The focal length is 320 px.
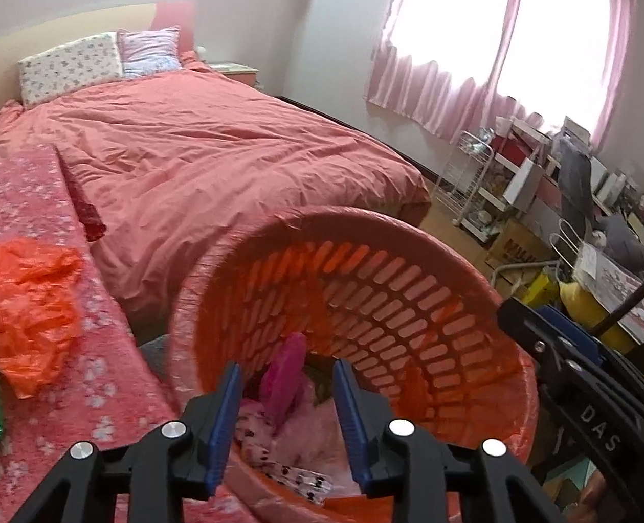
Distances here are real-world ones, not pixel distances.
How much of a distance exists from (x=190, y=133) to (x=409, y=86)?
181.1cm

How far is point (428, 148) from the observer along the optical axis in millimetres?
2235

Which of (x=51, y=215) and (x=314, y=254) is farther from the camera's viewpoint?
(x=314, y=254)

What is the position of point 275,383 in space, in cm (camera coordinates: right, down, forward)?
(-5.0, 13.6, 33.1)

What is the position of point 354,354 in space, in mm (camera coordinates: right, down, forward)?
(45, 122, 408)

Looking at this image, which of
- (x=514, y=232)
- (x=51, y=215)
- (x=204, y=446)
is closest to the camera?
(x=204, y=446)

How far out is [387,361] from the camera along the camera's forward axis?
14.92 inches

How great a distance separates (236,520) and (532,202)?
6.027 feet

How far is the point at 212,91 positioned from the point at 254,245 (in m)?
1.501

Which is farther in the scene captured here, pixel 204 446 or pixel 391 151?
pixel 391 151

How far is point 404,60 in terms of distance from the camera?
1.994 m

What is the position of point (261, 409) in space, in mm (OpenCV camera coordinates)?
(-64, 161, 312)

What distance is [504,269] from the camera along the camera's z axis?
1593 millimetres

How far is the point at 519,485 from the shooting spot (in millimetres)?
51

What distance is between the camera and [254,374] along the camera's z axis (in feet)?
1.162

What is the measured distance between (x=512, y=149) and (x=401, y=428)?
6.174ft

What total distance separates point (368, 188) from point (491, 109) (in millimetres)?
1520

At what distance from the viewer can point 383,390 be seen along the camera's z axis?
38.9cm

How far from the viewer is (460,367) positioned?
0.945 ft

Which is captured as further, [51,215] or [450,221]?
[450,221]

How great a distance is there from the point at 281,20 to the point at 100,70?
1.767 m

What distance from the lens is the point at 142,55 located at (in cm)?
150.0

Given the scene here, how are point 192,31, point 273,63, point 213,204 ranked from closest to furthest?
point 213,204 → point 192,31 → point 273,63
